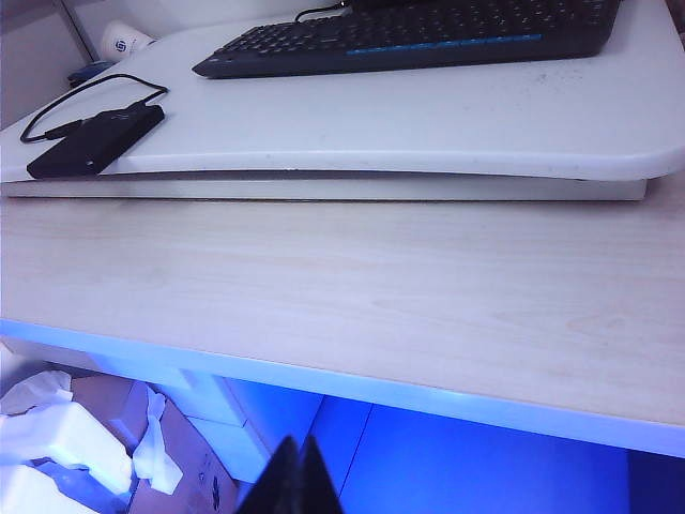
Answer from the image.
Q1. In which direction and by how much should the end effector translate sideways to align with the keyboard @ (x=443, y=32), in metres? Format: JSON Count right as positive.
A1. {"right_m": 0.09}

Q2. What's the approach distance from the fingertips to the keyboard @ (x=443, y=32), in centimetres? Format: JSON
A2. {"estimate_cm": 43}

